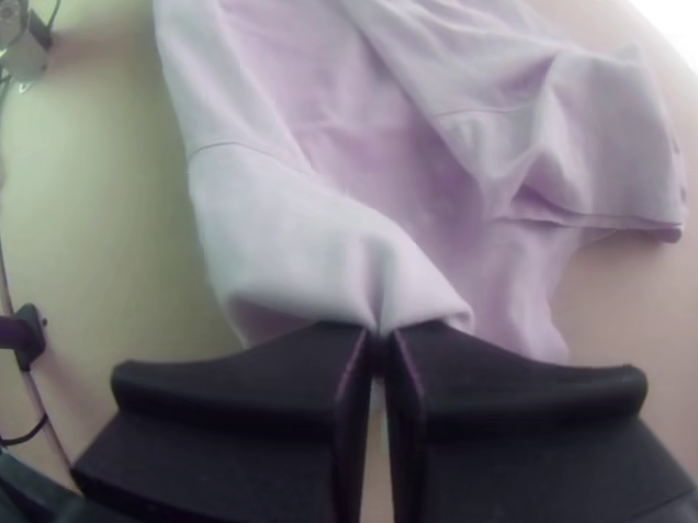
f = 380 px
I need to know if the spot at column 344, row 123 is closer than 16 inches to the camera.
Answer: Yep
What's the straight distance from the spot at column 524, row 195 over to the spot at column 535, row 24 (inches)? Digits only.
Answer: 7.9
What is the distance between the camera and the spot at column 175, row 50 (inches)? Digits only.
Answer: 7.2
